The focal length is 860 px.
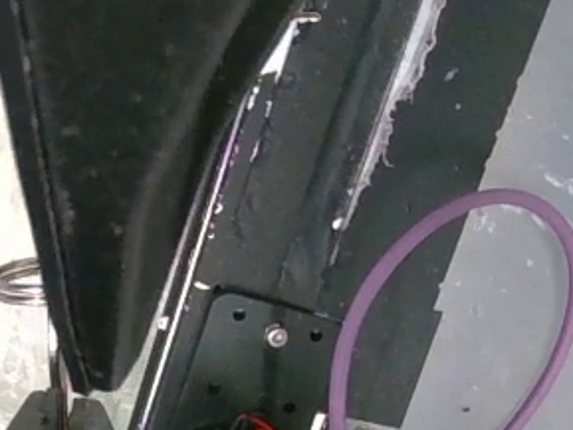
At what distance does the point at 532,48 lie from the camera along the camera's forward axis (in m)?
0.434

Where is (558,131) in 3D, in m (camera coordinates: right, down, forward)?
(0.124, -0.037, 0.444)

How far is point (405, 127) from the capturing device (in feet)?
1.407

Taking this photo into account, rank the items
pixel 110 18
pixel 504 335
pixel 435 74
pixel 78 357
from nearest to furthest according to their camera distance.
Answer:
pixel 110 18
pixel 78 357
pixel 435 74
pixel 504 335

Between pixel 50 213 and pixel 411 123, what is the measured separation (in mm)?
371

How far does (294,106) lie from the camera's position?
0.420m

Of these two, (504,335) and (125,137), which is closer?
(125,137)

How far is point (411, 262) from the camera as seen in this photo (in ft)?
1.447

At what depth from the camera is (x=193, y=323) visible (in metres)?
0.428

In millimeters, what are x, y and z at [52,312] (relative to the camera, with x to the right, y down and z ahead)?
(-24, 10, 85)

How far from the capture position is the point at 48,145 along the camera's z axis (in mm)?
60

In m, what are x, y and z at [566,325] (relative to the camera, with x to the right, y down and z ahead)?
(0.138, 0.057, 0.464)

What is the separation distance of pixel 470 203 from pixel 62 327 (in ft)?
1.077

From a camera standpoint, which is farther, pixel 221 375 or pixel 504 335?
pixel 504 335

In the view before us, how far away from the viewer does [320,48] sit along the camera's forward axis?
418 millimetres

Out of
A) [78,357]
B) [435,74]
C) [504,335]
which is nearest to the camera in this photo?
[78,357]

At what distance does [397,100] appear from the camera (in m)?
0.426

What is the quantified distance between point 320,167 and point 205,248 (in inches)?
2.64

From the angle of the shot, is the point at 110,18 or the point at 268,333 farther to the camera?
the point at 268,333

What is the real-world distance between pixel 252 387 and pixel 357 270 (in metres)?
0.078

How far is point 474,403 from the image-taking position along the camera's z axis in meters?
0.463

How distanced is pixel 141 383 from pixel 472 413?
17.3cm
